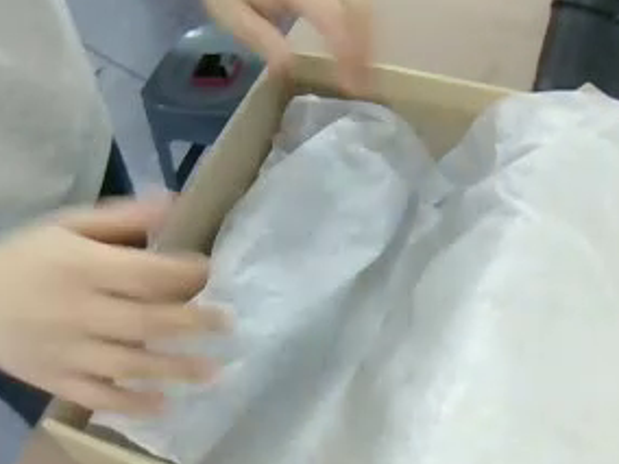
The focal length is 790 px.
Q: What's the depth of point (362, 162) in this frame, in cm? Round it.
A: Close to 55 cm.
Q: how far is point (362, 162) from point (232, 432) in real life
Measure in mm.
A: I'd say 208 mm.
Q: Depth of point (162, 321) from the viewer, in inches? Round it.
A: Somewhere near 14 in.
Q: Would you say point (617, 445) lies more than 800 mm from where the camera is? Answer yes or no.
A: No.
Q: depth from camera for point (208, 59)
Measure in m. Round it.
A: Maybe 1.57 m.
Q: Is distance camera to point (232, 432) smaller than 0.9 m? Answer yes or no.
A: Yes.
